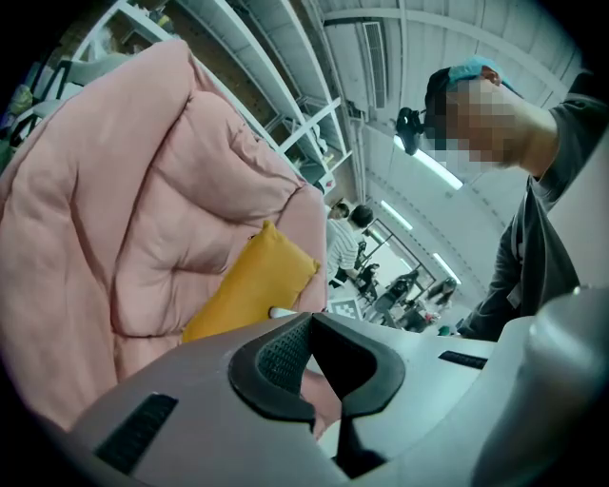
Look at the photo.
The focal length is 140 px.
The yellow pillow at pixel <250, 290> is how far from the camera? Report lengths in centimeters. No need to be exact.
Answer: 26 cm
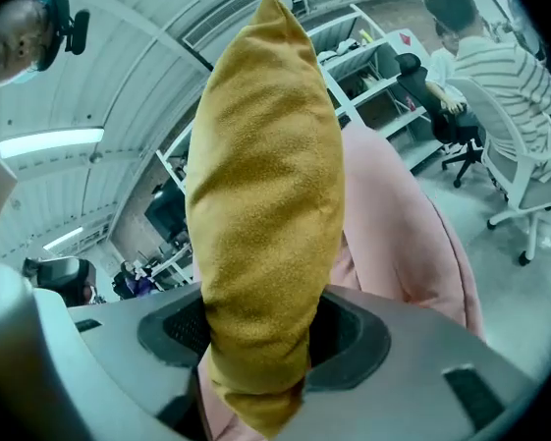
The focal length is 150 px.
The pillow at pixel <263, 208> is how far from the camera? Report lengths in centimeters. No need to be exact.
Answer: 6 cm
